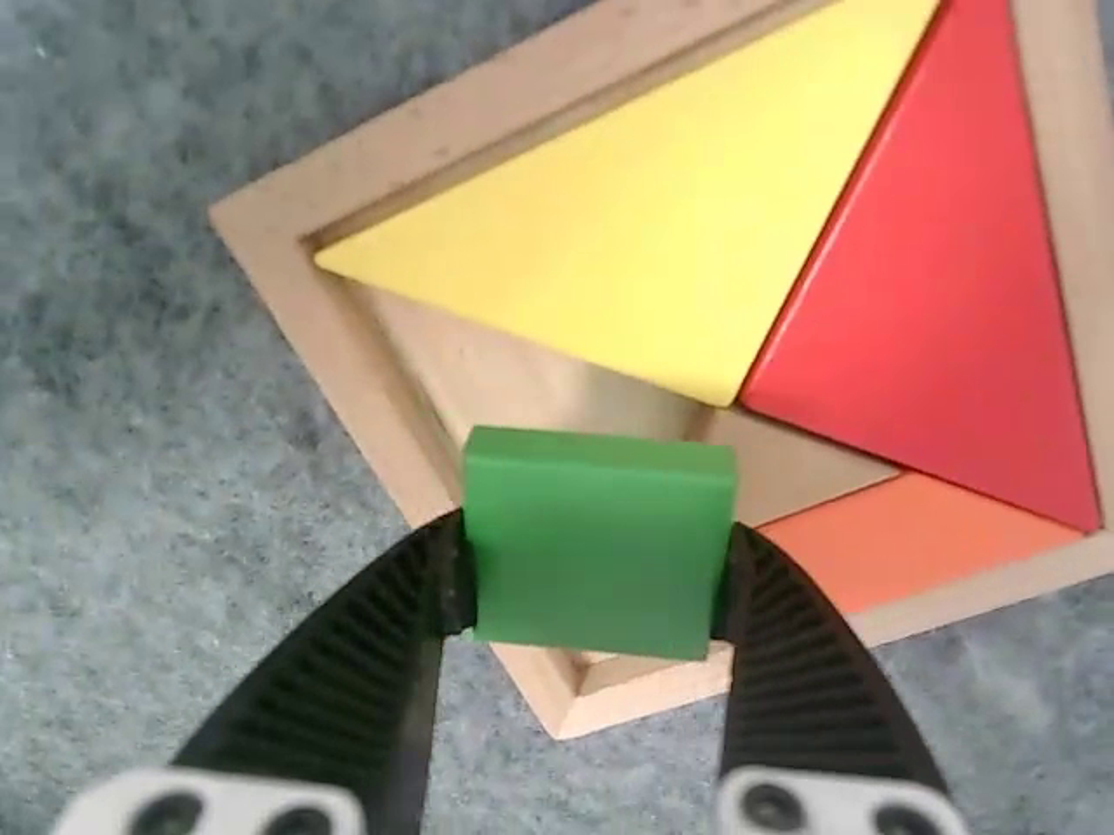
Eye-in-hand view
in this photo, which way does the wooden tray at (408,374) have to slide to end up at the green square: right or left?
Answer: Right
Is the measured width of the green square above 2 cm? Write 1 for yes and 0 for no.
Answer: 1
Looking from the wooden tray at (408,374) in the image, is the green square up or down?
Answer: Down
